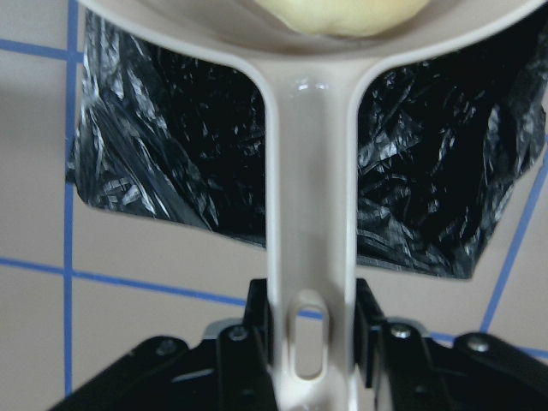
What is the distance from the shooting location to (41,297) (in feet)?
1.498

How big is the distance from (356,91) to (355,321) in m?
0.079

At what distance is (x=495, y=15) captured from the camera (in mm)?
157

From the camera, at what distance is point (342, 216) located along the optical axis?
0.462ft

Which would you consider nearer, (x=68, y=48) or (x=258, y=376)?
(x=258, y=376)

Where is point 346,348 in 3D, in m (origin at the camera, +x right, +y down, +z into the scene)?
(0.023, 0.050, 0.139)

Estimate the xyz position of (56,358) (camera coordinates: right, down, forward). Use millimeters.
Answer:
(-269, 185, 479)

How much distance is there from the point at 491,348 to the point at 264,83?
102 millimetres

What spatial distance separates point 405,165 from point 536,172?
0.501 ft

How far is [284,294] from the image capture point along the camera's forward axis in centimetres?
14.4

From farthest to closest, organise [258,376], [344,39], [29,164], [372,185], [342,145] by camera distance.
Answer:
[29,164], [372,185], [344,39], [342,145], [258,376]

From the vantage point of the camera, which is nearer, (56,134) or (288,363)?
(288,363)

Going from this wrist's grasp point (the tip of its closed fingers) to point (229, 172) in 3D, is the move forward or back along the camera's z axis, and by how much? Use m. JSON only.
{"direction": "forward", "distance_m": 0.162}

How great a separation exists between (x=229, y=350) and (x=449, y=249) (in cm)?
25.1

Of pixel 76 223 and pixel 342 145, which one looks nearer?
pixel 342 145

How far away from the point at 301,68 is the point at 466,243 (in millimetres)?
223

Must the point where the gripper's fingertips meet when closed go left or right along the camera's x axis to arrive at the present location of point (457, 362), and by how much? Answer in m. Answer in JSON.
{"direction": "right", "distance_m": 0.033}

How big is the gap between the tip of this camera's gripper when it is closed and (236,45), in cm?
11.0

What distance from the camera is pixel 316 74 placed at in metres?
0.140

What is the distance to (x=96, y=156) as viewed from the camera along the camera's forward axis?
1.003 ft

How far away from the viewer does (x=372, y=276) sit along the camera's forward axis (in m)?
0.431

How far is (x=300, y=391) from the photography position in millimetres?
147

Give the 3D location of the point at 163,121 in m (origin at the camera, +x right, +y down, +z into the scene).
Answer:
(-0.090, -0.064, 0.308)

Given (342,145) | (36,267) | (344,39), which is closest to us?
(342,145)

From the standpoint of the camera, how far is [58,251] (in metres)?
0.439

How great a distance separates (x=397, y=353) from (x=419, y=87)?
29.6 cm

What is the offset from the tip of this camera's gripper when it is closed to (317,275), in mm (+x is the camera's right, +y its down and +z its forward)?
(2, -13, -12)
